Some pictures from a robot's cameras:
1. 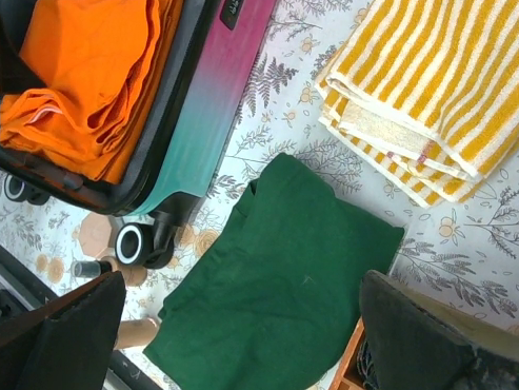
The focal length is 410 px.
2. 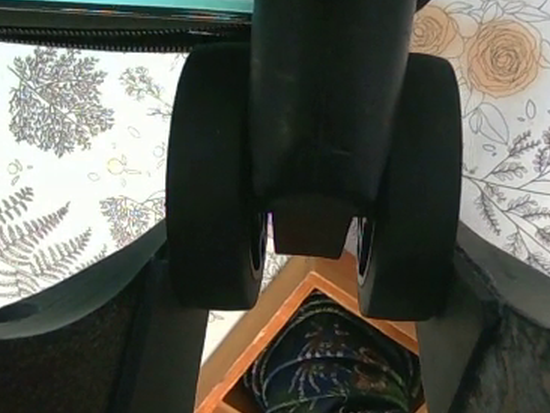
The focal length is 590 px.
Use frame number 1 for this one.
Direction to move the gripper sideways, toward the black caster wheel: left.
